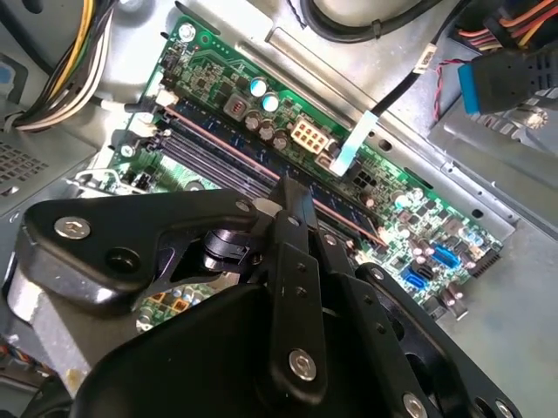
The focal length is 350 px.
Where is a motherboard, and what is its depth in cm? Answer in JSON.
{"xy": [225, 126], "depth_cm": 17.9}
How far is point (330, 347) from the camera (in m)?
0.08
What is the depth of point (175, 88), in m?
0.18
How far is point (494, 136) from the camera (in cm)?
15.9
